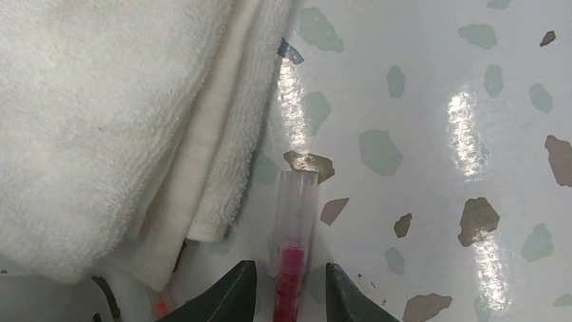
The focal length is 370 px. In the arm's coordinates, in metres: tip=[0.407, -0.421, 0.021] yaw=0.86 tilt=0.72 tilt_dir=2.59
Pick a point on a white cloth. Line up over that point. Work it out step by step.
White cloth: pixel (106, 57)
Where the gripper would land: (289, 269)
Offset right in the picture ≈ -0.056 m
Offset up in the picture ≈ 0.077 m
Picture right, in the arm's axes = (cos(yaw), sin(yaw)) = (cos(0.86), sin(0.86)) = (0.652, 0.758)
Picture up, in the arm's axes = (-sin(yaw), cos(yaw)) = (-0.758, 0.652)
Move = offset right · picture right + offset up · picture up = -0.056 · (0.652, 0.758) + 0.077 · (-0.758, 0.652) = (-0.095, 0.008) m
Target = tip + move = (0.407, -0.421) + (-0.095, 0.008) = (0.312, -0.413) m
Length of the move = √((-0.095)² + 0.008²) = 0.095 m
Lined up to begin with (within 0.02 m)? 0.095 ≥ 0.02, so no
